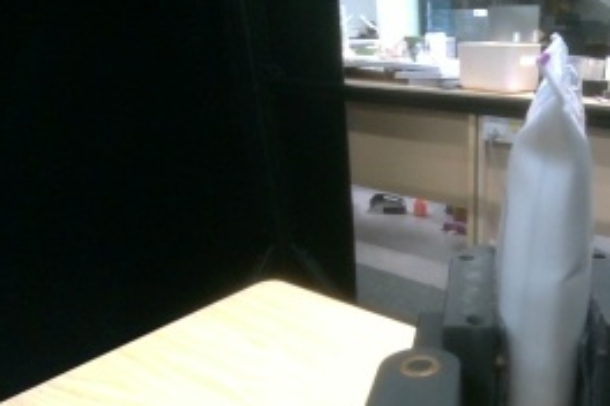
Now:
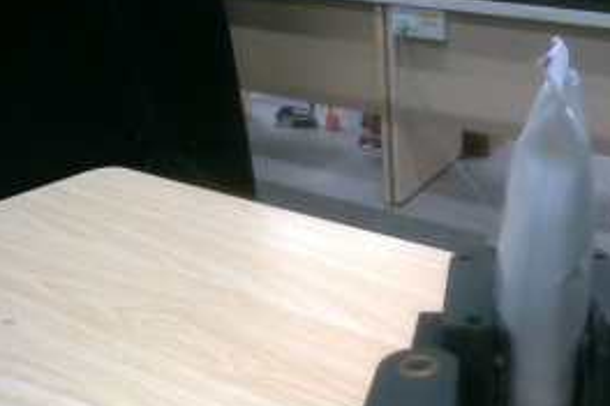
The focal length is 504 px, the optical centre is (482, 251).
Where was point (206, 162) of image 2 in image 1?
[316, 250]
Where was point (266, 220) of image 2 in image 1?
[401, 334]
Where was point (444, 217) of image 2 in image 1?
hidden
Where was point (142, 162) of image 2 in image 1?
[262, 252]
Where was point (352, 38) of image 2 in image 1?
[447, 142]
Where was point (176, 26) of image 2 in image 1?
[305, 138]
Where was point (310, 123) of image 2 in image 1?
[400, 210]
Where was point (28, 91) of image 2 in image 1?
[188, 193]
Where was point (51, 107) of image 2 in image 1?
[202, 205]
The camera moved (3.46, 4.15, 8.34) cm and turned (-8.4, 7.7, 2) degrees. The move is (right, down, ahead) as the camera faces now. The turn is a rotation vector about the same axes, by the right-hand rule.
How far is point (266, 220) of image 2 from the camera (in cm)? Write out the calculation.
Same point in image 1: (401, 334)
Lens distortion: small
With the camera's turn undone = (401, 334) rotated by (8.4, -7.7, -2) degrees = (333, 265)
Shift in x = 333 - 266 = 67 px
Pixels from centre = 333 - 482 = -149 px
Depth = (focal length * move right - pixels from centre * move ahead) / shift = (504 * 3.46 - (-149) * 8.34) / 67 = (1743.84 - (-1242.66)) / 67 = 2986.5 / 67 = 44.6 cm
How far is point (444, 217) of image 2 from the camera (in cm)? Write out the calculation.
Same point in image 1: hidden, so can't triangulate
Depth by eye: about 169.9 cm
